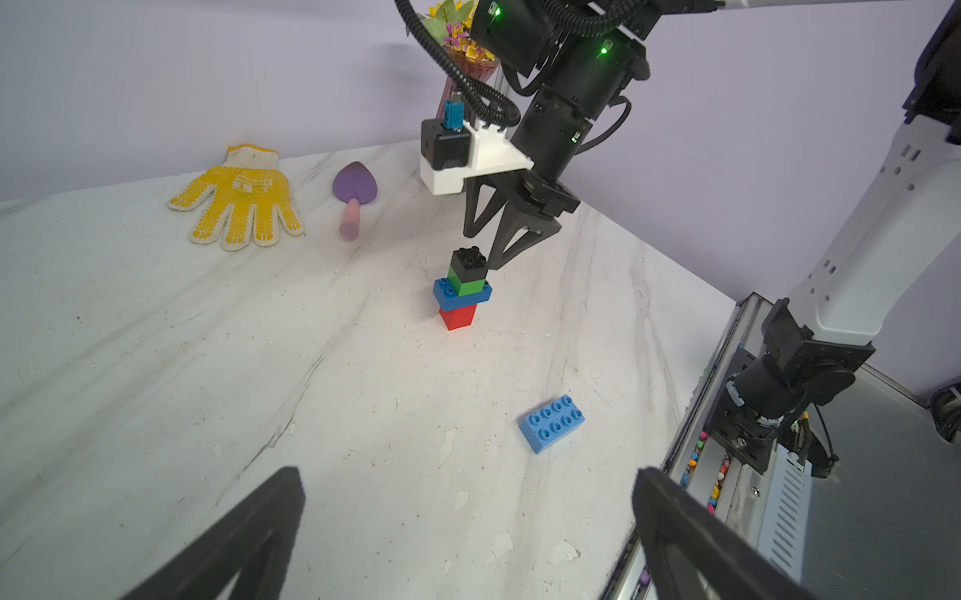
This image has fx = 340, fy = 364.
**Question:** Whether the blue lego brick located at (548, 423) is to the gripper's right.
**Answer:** Yep.

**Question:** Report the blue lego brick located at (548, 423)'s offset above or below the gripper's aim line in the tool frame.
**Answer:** Down 7.2 in.

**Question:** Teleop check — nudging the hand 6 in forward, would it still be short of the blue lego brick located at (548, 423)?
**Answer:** Yep.

